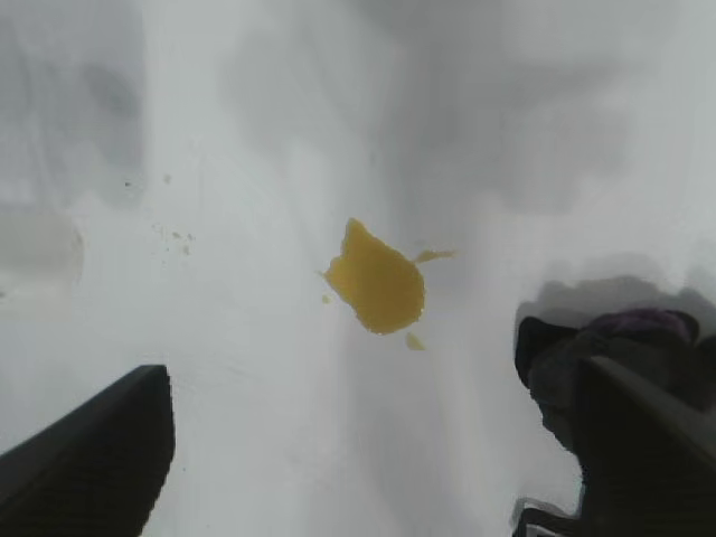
### Is the point at column 638, row 122 farther from the camera than the point at column 300, row 308?
no

### How much farther from the viewer is the point at column 291, row 270 than the point at column 563, row 463?
5.5 centimeters

### Quick one: the point at column 218, row 162 nearer the lens than the point at column 427, row 339?
no

